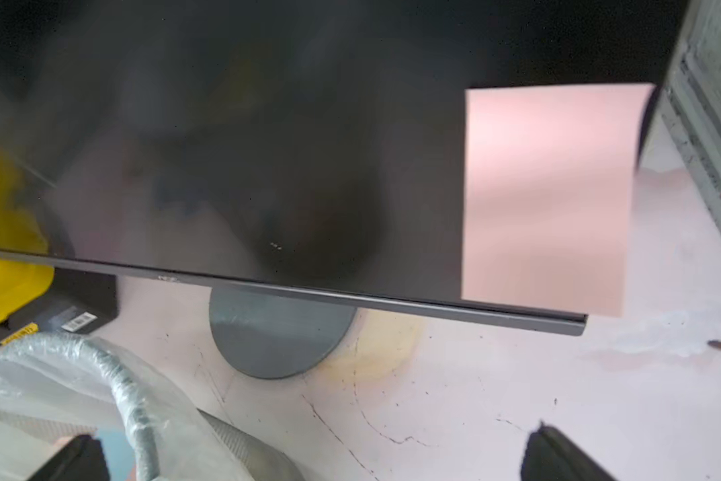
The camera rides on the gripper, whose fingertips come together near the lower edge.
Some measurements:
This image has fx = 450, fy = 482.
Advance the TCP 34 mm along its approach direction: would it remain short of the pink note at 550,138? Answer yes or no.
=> yes
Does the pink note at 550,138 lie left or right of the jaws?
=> right
